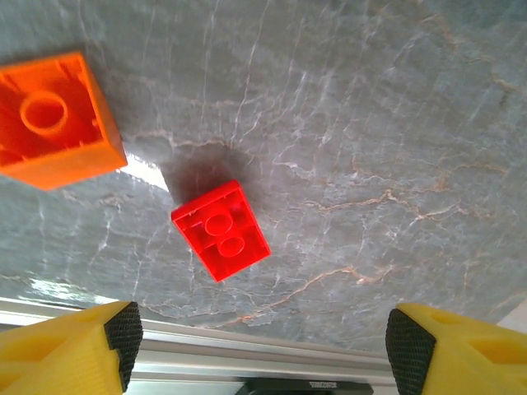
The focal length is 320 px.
Operator: To avoid a collision with the red brick at pixel (220,231), should the gripper sidestep left or right?
Robot: right
Operator: To land on the red brick at pixel (220,231), should the orange brick at pixel (53,119) move up or down on screen?
Robot: down
Operator: Which way must the red brick at pixel (220,231) move to reach the orange brick at pixel (53,119), left or right?
Robot: left
